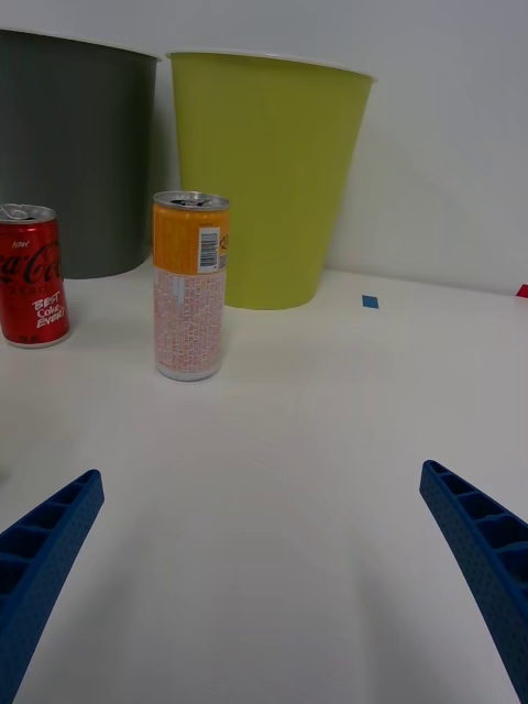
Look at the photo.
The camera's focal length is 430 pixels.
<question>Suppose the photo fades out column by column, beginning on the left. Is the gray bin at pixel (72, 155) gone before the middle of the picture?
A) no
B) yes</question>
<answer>B</answer>
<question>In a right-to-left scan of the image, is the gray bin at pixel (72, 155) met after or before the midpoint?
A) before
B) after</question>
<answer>B</answer>
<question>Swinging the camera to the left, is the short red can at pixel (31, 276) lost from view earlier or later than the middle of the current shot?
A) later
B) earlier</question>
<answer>A</answer>
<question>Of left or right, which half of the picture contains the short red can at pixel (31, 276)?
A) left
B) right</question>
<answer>A</answer>
